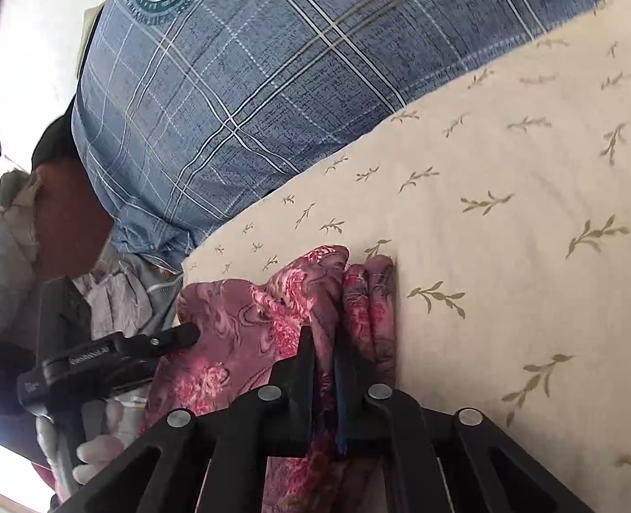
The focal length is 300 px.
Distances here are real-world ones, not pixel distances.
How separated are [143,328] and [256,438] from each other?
426 millimetres

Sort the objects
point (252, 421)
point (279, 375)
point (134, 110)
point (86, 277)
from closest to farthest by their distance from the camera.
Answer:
point (252, 421) → point (279, 375) → point (134, 110) → point (86, 277)

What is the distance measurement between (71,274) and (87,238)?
93 millimetres

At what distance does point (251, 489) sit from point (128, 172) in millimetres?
510

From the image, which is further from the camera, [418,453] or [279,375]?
[279,375]

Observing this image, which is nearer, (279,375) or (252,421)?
(252,421)

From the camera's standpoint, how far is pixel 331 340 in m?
0.11

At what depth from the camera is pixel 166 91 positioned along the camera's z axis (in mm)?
291

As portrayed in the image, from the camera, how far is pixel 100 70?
0.962 feet

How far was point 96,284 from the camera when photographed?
0.44 m

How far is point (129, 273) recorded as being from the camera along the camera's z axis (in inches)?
17.20

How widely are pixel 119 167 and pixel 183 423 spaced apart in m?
0.50

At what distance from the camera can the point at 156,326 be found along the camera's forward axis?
40.2 centimetres

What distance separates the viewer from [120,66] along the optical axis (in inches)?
11.00

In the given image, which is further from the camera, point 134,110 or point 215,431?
point 134,110

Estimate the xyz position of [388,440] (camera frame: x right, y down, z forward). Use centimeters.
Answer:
(1.9, 4.8, 6.5)

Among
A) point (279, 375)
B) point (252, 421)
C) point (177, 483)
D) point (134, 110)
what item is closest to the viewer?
point (177, 483)

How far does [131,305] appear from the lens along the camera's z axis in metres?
0.41

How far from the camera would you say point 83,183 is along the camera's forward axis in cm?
52.4

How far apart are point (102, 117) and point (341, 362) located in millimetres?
517

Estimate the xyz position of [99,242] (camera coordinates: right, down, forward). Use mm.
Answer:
(-492, -31, 537)

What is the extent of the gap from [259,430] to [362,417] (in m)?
0.03

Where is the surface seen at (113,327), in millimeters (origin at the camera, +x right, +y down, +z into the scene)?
(-332, 116, 390)
